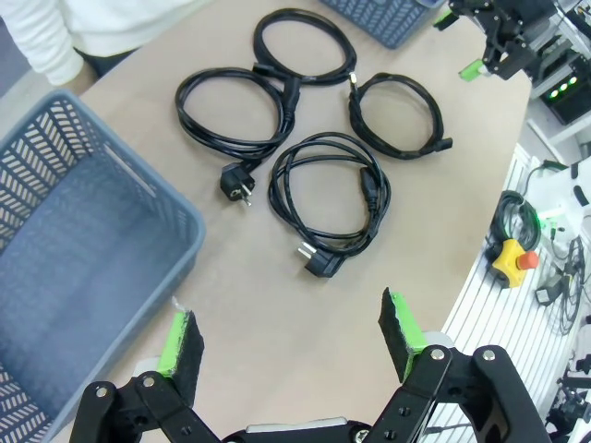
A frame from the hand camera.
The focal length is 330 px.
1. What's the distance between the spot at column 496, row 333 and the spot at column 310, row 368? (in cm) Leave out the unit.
48.5
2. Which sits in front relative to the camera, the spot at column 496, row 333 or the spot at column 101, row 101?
spot at column 101, row 101
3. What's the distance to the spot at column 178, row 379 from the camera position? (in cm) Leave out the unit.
9.8
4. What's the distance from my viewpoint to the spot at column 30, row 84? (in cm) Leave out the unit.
118.8
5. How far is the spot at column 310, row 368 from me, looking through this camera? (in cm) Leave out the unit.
37.0
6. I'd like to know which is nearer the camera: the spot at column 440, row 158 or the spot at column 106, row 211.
spot at column 106, row 211
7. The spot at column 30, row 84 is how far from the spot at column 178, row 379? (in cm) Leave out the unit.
187.5
